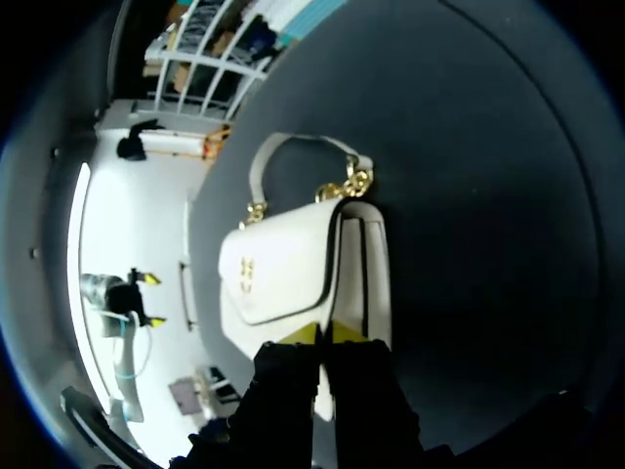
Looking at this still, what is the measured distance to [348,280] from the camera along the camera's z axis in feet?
0.39

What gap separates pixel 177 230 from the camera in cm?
228.1

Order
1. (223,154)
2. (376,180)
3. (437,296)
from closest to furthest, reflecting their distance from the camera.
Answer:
(437,296)
(376,180)
(223,154)

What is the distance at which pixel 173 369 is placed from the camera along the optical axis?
1.83 meters

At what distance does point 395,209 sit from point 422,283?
51 millimetres

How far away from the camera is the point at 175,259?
2213 mm

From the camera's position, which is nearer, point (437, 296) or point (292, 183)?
point (437, 296)

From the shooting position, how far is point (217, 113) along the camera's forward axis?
2870mm

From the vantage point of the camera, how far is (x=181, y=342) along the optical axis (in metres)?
2.03

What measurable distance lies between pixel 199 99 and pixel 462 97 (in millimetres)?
4120

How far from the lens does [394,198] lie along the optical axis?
0.13 m

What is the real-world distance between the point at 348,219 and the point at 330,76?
0.563 ft

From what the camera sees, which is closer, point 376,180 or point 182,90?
point 376,180

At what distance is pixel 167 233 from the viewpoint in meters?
2.18

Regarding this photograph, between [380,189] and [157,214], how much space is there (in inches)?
116.82

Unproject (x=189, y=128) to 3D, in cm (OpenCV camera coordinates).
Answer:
(-214.8, -186.5, 250.2)

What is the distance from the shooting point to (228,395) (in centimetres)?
185.1

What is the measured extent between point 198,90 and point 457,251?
418.4cm

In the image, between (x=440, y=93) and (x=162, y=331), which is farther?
(x=162, y=331)

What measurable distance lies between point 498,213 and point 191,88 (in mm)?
4181

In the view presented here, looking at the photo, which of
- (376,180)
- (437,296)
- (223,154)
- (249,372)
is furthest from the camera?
(223,154)

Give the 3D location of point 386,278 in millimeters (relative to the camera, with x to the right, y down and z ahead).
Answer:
(39, 22, 120)

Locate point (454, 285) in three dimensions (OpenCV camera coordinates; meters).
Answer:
(0.076, 0.025, 0.099)
